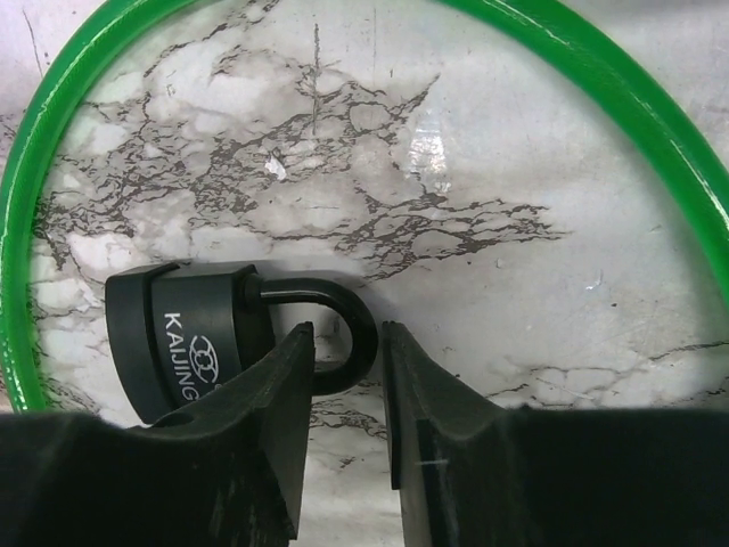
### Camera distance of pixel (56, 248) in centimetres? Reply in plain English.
Pixel (56, 248) has a depth from the camera of 18.4 cm.

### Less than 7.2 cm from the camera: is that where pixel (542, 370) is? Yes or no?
No.

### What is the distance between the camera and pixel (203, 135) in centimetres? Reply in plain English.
In camera coordinates, pixel (203, 135) has a depth of 15.2 cm.

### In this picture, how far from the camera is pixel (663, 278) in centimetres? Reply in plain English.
The range from the camera to pixel (663, 278) is 12.5 cm.

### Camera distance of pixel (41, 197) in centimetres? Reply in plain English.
Relative to the camera, pixel (41, 197) sits at a depth of 17.9 cm.

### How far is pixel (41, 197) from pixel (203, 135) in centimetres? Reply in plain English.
As the crow flies, pixel (41, 197) to pixel (203, 135) is 8.2 cm.

